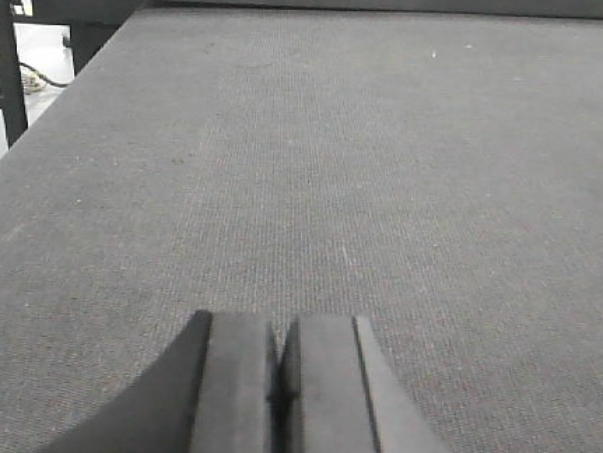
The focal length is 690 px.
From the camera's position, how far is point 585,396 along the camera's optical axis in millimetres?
290

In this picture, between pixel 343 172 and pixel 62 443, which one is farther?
pixel 343 172

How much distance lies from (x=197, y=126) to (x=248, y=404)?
48.9cm

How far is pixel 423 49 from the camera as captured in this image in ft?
2.91

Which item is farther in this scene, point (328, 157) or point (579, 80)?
point (579, 80)

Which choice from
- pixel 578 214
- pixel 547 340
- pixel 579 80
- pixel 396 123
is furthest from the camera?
pixel 579 80

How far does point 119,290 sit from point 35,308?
0.131ft

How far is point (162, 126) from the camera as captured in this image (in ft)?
1.83

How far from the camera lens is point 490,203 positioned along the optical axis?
0.45m

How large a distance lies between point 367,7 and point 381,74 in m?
0.65

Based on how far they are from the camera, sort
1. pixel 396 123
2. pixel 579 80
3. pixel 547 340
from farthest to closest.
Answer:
pixel 579 80
pixel 396 123
pixel 547 340

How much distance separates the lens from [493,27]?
114.4cm

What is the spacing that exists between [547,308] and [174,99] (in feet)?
1.30

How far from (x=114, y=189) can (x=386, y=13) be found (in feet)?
3.24

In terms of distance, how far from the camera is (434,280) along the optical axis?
1.183 ft

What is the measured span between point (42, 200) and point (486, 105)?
402mm

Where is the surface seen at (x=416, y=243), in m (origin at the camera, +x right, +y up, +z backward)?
(0.065, -0.010, -0.397)

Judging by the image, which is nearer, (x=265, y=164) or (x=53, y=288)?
(x=53, y=288)

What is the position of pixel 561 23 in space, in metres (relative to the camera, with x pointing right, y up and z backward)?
(0.443, 0.348, -1.205)

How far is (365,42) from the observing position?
0.96 m

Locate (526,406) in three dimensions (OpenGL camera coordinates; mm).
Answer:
(89, -71, -282)

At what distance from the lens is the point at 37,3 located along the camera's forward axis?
141.9 centimetres

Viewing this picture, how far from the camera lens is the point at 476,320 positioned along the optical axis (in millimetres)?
331
